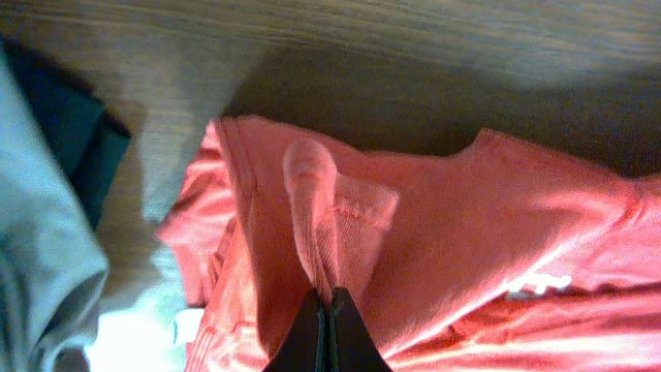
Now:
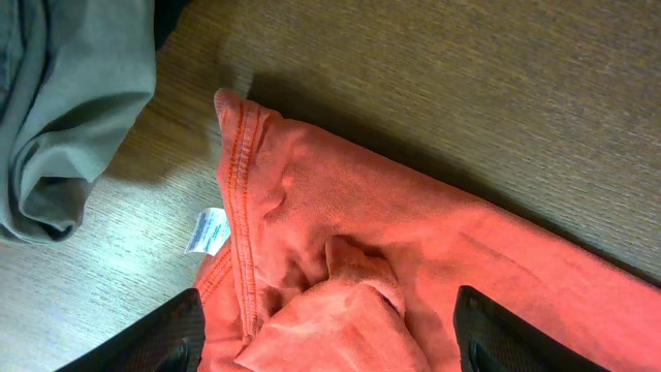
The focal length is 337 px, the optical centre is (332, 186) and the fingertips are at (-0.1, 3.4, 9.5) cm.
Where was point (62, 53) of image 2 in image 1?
[34, 278]
